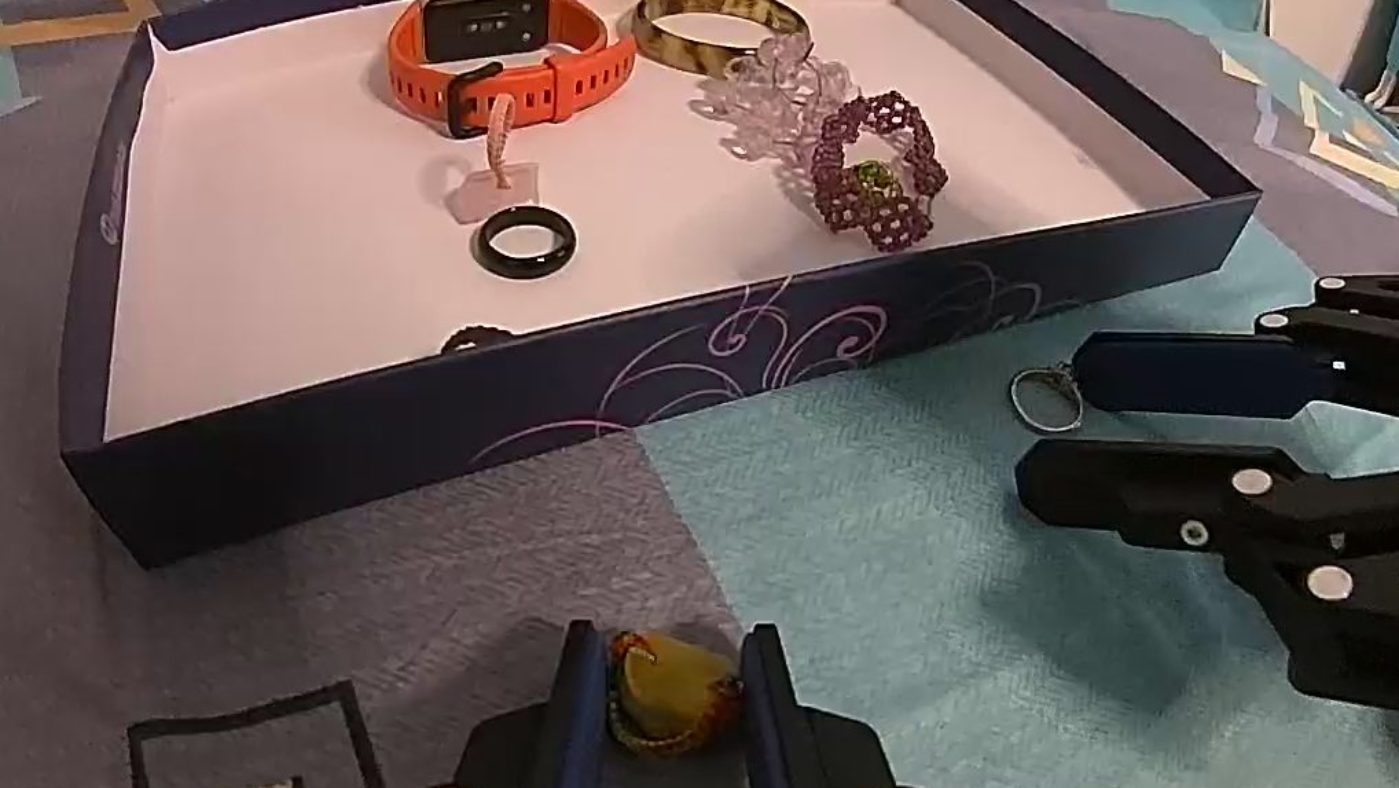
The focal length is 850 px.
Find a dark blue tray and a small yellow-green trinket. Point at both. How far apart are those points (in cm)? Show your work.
Dark blue tray: at (331, 449), depth ≈ 12.8 cm
Small yellow-green trinket: at (668, 696), depth ≈ 11.7 cm
Difference across the image ≈ 6.4 cm
Depth difference = 12.8 - 11.7 = 1.1 cm
Distance = sqrt(difference across the image^2 + depth difference^2) = sqrt(6.4^2 + 1.1^2) = 6.5 cm
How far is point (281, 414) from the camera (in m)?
0.117
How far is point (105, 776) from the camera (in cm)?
10.3
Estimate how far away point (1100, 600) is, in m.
0.144
